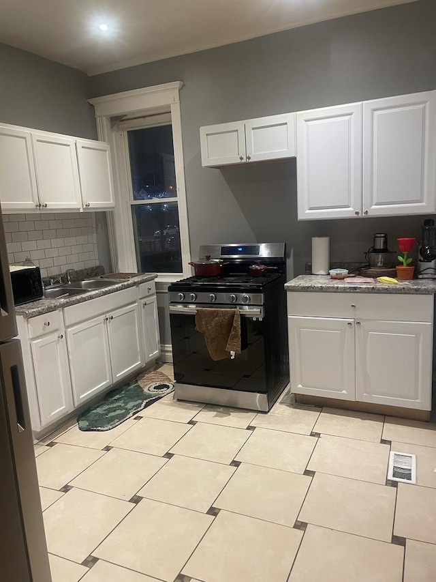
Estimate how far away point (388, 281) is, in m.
2.993
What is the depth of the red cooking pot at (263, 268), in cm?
342.4
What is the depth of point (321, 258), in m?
3.422
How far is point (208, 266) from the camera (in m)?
3.592
